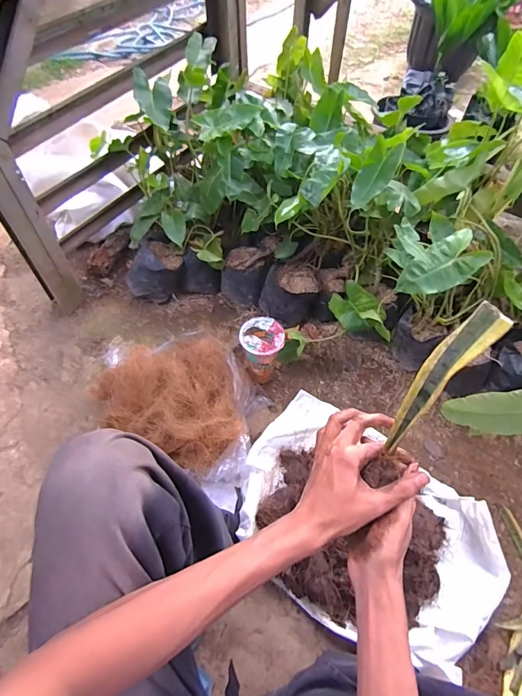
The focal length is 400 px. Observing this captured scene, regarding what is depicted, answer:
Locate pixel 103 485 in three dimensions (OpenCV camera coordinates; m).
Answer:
(-0.132, 0.116, 0.338)

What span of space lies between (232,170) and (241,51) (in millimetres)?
432

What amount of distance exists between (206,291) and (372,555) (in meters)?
0.795

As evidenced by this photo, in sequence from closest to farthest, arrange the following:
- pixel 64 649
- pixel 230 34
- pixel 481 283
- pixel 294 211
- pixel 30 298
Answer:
pixel 64 649, pixel 294 211, pixel 481 283, pixel 230 34, pixel 30 298

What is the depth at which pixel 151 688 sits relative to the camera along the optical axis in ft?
1.248

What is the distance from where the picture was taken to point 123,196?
106.4 centimetres

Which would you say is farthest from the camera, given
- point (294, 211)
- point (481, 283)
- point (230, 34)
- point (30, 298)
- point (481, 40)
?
point (481, 40)

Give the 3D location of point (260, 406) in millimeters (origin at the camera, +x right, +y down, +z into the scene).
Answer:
(-1, 130, 890)

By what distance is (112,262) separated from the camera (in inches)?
43.20

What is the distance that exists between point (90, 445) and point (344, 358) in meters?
0.727

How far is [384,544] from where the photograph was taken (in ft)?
1.273

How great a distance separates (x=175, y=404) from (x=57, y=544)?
0.392 meters

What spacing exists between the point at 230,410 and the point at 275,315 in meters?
0.312

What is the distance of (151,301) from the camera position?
42.04 inches

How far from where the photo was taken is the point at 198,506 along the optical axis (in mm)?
506

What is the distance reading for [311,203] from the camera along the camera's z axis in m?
0.734

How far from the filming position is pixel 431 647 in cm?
62.8

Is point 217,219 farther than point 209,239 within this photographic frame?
Yes

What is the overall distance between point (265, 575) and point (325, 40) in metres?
1.831

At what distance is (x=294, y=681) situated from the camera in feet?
2.017

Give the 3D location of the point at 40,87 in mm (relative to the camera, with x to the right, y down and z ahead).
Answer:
(-1097, -1297, 1995)

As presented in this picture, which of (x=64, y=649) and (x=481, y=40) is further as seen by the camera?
(x=481, y=40)
